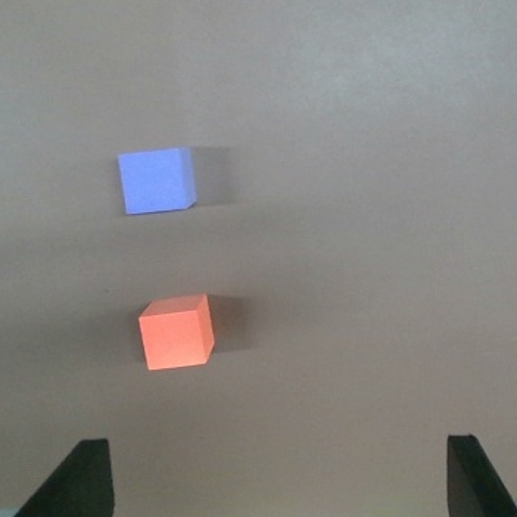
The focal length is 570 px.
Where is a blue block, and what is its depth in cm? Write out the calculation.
Pixel: (158, 181)
Edge pixels: (153, 151), (161, 211)
Span in pixels = sqrt((161 - 153)^2 + (211 - 151)^2) = 61 px
Real span: about 5.9 cm
Distance from the camera = focal length * real span / span in pixels = 570 * 5.9 / 61 = 55.1 cm
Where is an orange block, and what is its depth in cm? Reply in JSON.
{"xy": [177, 333], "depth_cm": 59.1}
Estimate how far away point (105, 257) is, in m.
0.634
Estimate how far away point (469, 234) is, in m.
0.637
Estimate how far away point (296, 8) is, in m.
0.584
